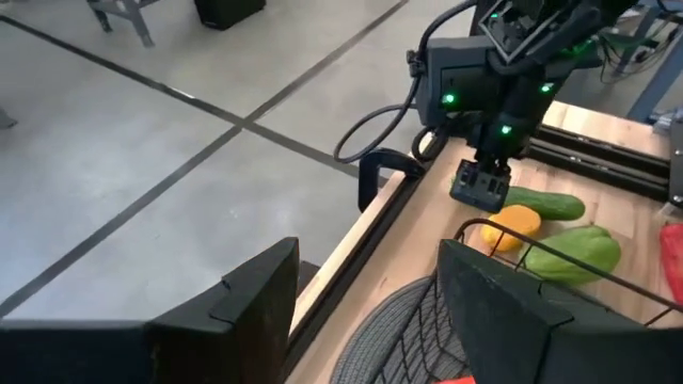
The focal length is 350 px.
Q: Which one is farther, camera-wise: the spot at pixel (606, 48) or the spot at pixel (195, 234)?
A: The spot at pixel (606, 48)
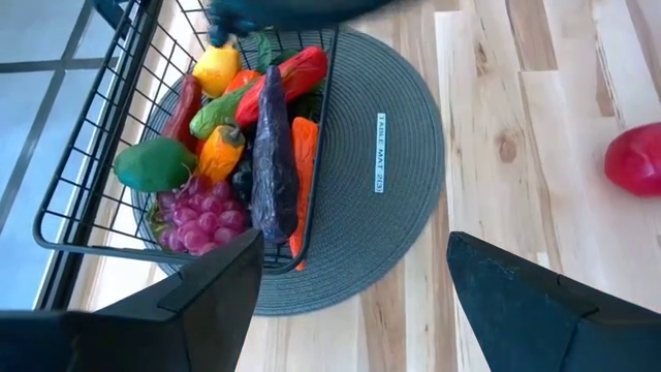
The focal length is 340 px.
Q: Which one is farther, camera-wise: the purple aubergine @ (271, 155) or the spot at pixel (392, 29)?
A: The spot at pixel (392, 29)
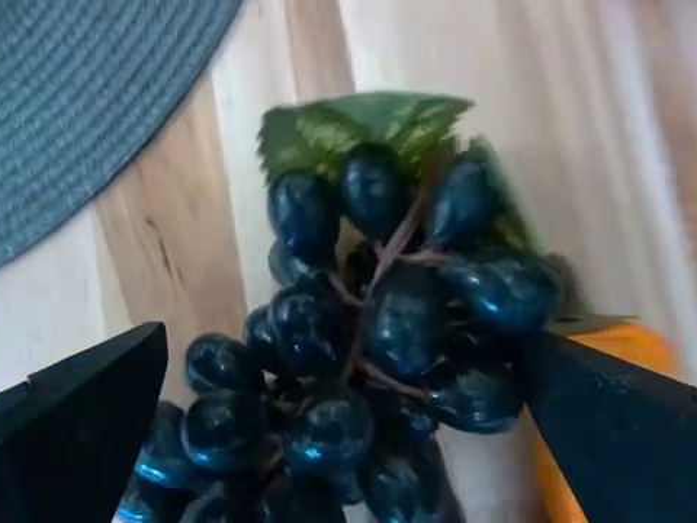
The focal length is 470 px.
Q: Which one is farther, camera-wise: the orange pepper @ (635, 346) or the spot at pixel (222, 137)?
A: The spot at pixel (222, 137)
